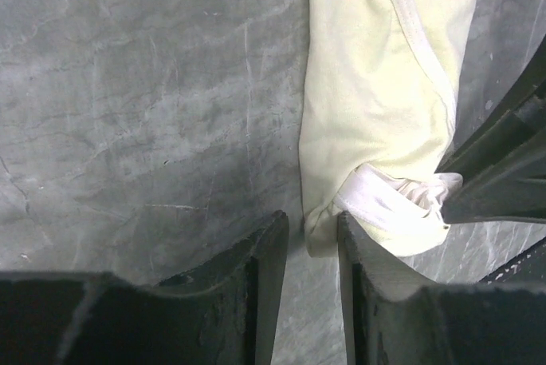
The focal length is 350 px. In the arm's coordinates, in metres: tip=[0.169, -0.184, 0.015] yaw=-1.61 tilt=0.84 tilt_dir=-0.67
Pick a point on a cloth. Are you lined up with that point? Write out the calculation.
Cloth: at (389, 25)
Going straight down, the gripper lands at: (307, 214)
Error right in the picture ≈ 0.037 m
Error up in the picture ≈ 0.080 m
Picture right, in the arm's axes = (cos(yaw), sin(yaw)) = (cos(-1.61), sin(-1.61)) = (-0.039, -0.999)
Picture up, in the arm's axes = (-sin(yaw), cos(yaw)) = (0.999, -0.039)
Move = error right × picture right + error up × picture up = 0.037 × (-0.039, -0.999) + 0.080 × (0.999, -0.039) = (0.078, -0.040) m
Goal = tip + move = (0.169, -0.184) + (0.078, -0.040) = (0.247, -0.224) m
Length of the move = √(0.078² + (-0.040)²) = 0.088 m
Lined up (within 0.02 m)? 0.088 ≥ 0.02, so no
